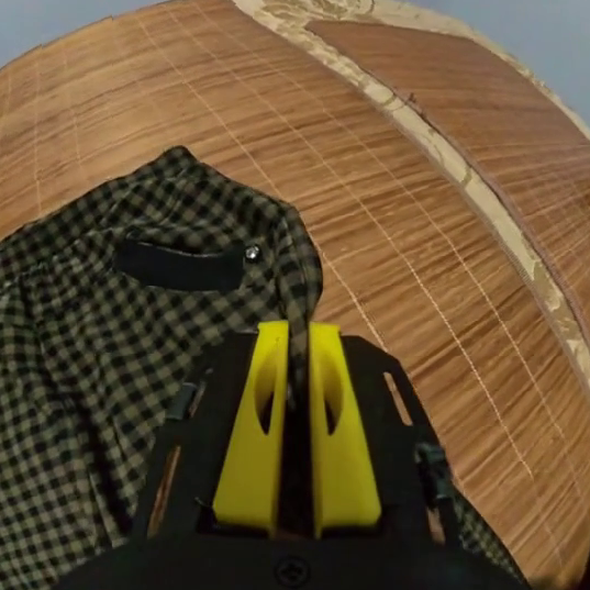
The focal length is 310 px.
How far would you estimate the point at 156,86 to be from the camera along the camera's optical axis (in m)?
0.38

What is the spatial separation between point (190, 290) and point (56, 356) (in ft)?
0.43

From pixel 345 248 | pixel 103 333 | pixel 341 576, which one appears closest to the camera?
pixel 341 576

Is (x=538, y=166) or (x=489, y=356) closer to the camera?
(x=489, y=356)

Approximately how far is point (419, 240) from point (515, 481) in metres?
0.26

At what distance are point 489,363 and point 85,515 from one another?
1.203 ft

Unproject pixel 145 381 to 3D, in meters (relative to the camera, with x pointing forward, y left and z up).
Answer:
(0.213, 0.114, -0.064)

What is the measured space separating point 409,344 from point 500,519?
192mm

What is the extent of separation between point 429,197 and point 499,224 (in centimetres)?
10.2

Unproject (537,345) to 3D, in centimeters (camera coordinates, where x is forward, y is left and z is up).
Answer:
(27.4, -26.4, -4.7)

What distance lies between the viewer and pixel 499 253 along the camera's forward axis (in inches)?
12.42

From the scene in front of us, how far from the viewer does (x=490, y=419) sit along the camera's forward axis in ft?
0.78

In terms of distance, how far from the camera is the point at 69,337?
0.23 meters

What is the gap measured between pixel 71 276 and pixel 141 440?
16.7cm

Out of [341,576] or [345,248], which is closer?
[341,576]

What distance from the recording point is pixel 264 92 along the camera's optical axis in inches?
15.14

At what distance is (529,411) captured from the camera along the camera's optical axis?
0.24 m

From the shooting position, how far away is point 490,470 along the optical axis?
0.22 meters

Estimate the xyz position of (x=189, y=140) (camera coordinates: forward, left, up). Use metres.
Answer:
(0.330, 0.121, 0.183)

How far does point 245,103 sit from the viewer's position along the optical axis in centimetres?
36.9

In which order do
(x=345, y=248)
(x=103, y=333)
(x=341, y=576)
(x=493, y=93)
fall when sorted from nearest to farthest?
1. (x=341, y=576)
2. (x=103, y=333)
3. (x=345, y=248)
4. (x=493, y=93)

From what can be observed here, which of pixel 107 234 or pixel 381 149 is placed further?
pixel 381 149

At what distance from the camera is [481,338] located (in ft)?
0.88
